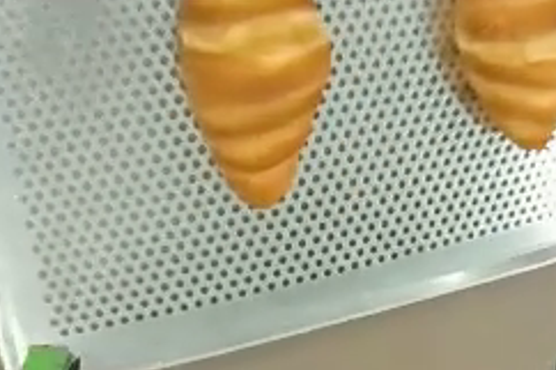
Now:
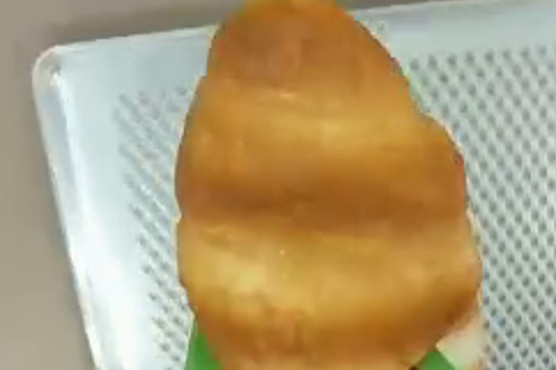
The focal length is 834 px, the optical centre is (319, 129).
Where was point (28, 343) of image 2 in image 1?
out of view
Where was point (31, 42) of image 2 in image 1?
out of view
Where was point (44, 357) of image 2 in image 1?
out of view
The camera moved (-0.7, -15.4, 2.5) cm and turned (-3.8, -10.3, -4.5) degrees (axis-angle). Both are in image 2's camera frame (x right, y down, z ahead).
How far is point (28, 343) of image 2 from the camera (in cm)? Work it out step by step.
Match in image 1: out of view, so can't triangulate
Depth by eye ≈ 37.1 cm
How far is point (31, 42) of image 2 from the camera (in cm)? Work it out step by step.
Match in image 1: out of view, so can't triangulate
Depth by eye ≈ 32.6 cm
